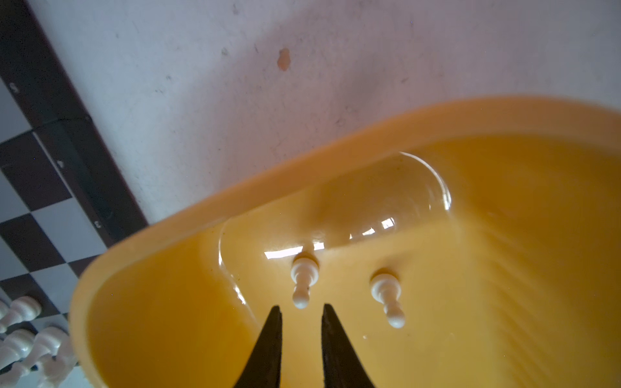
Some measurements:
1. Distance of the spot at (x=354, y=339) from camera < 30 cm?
yes
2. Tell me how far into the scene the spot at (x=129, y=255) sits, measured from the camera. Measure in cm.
Close to 5.3 cm.
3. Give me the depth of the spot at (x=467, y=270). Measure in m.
Looks like 0.112 m.
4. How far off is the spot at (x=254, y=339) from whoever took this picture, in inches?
That's 5.6 in.
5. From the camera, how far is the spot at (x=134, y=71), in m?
About 0.102 m.
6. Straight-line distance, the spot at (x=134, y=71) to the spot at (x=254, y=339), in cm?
Around 15.6 cm.
